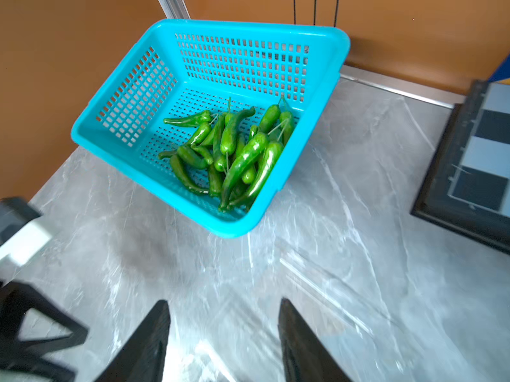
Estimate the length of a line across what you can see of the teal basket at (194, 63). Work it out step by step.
Physical size: about 26.0 cm
Edge pixels: (153, 193), (266, 24)
Apparent size = sqrt((266 - 153)^2 + (193 - 24)^2) = 203 px
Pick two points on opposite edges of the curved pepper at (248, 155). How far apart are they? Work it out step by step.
Physical size: about 9.3 cm
Edge pixels: (221, 197), (263, 133)
Apparent size = sqrt((263 - 221)^2 + (197 - 133)^2) = 77 px
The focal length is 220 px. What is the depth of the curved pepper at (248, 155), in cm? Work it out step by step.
Depth = focal length * physical size / apparent size = 220 * 9.3 / 77 = 26.6 cm
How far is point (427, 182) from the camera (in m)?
0.241
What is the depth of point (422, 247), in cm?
23.5
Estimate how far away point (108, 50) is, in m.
0.510
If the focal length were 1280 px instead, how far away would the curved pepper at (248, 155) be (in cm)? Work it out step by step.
Depth = focal length * physical size / apparent size = 1280 * 9.3 / 77 = 154.6 cm
